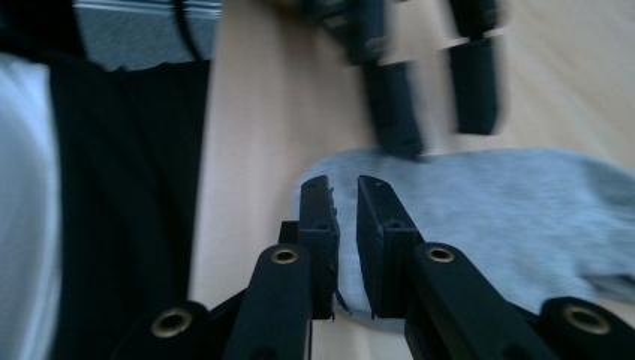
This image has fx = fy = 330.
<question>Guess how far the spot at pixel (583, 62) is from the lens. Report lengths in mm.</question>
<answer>Maybe 243 mm.</answer>
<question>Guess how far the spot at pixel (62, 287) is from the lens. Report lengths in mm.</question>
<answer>Maybe 154 mm.</answer>
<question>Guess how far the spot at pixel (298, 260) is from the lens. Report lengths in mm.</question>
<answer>Maybe 65 mm.</answer>
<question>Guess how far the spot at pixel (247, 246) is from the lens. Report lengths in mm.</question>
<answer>Maybe 137 mm.</answer>
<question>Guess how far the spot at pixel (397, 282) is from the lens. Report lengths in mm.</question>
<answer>Maybe 71 mm.</answer>
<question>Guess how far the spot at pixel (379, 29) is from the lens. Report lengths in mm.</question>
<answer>Maybe 108 mm.</answer>
